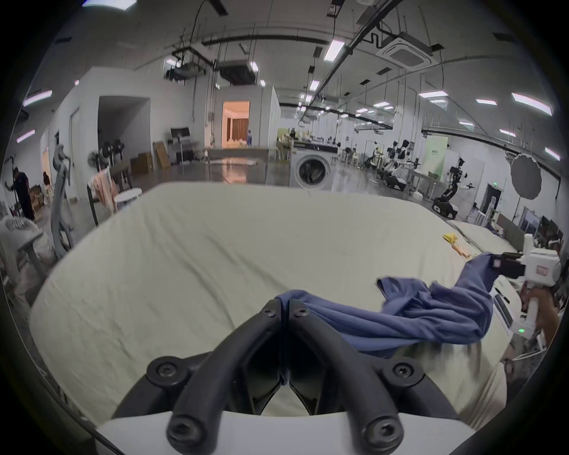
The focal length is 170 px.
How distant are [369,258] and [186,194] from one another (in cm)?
85.4

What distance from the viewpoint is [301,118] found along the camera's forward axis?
6.659m

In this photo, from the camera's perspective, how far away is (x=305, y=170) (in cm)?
215.7

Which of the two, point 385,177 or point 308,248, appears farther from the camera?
point 385,177

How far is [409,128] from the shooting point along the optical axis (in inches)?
190.90

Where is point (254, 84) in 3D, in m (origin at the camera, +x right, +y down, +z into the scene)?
(-1.205, -5.653, 4.968)

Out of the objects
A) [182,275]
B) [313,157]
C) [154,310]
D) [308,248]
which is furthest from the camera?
[313,157]

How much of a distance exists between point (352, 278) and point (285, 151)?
638.8 cm

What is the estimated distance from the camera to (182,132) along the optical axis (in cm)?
445.9

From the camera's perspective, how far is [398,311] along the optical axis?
0.276 m

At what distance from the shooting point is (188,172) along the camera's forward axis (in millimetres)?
3808

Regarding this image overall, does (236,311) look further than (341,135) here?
No

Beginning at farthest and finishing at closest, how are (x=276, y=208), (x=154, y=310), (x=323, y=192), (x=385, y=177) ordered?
(x=385, y=177), (x=323, y=192), (x=276, y=208), (x=154, y=310)

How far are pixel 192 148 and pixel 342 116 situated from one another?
667.8 centimetres

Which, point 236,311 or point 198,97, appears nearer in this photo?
point 236,311

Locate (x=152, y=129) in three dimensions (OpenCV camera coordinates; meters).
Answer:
(-4.022, -3.003, 3.464)

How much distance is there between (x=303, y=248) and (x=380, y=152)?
28.199 ft

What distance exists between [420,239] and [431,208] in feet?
13.746

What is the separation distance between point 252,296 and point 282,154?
21.398 ft

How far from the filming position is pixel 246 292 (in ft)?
1.070

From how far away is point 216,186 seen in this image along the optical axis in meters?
0.908

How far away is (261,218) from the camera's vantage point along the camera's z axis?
61.2cm

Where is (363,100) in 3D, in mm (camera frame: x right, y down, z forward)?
(3906, -6363, 6180)
